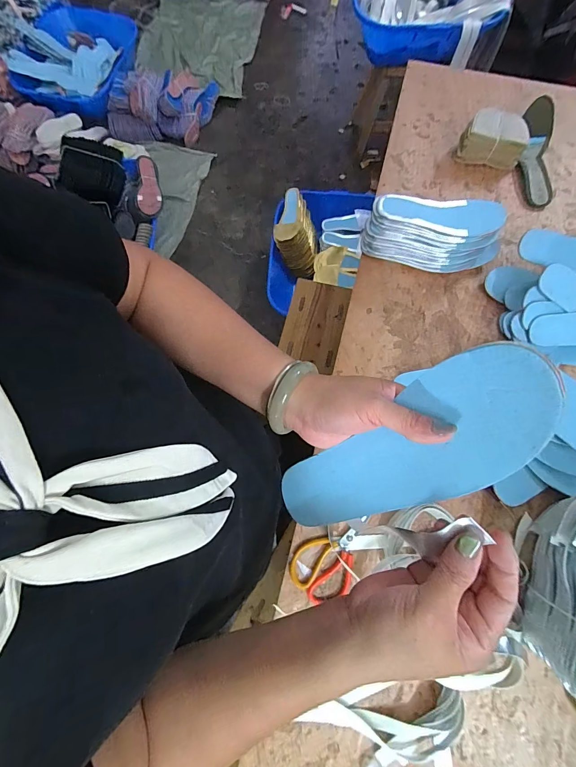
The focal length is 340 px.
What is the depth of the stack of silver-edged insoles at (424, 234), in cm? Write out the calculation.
Edge pixels: (363, 230), (500, 239)
True size ≈ 28.8 cm
Size in the image = √((500 − 363)² + (239 − 230)²) = 137 px
Distance from the camera = focal length × true size / size in the image = 340 × 28.8 / 137 = 71.5 cm
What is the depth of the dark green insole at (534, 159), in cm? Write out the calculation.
Edge pixels: (539, 96), (537, 209)
True size ≈ 27.1 cm
Size in the image = √((539 − 537)² + (209 − 96)²) = 113 px
Distance from the camera = focal length × true size / size in the image = 340 × 27.1 / 113 = 81.5 cm
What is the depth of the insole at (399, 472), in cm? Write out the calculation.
Edge pixels: (282, 491), (564, 387)
True size ≈ 24.2 cm
Size in the image = √((564 − 282)² + (491 − 387)²) = 301 px
Distance from the camera = focal length × true size / size in the image = 340 × 24.2 / 301 = 27.3 cm
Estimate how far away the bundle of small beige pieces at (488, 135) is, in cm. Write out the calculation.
Edge pixels: (459, 139), (529, 139)
True size ≈ 16.7 cm
Size in the image = 529 − 459 = 70 px
Distance from the camera = focal length × true size / size in the image = 340 × 16.7 / 70 = 81.1 cm
